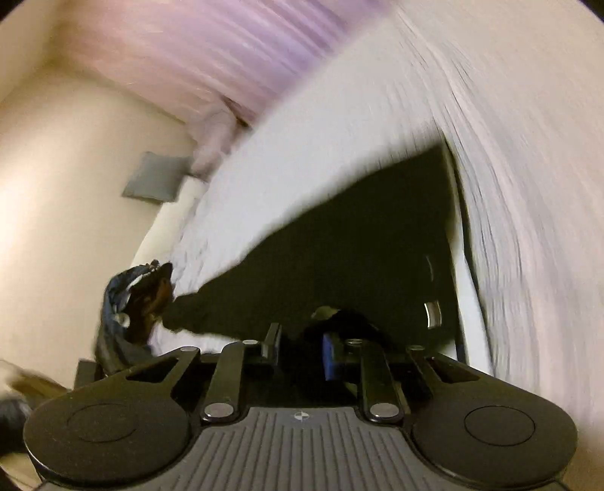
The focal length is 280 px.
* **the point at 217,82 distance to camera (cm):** 154
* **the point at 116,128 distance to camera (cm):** 156
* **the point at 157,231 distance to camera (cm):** 143
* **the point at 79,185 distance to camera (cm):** 132
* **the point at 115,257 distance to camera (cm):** 137
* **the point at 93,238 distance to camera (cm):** 131
